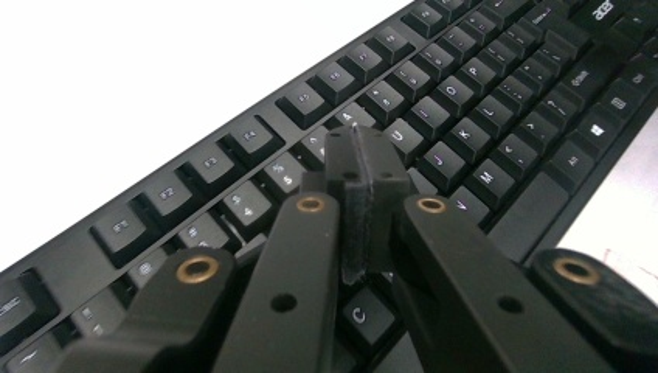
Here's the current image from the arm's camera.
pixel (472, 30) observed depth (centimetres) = 17.6
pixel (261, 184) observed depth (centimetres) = 13.2
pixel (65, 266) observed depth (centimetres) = 11.2
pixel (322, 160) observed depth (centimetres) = 13.4
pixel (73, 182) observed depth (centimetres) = 14.3
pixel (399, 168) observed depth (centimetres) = 9.2
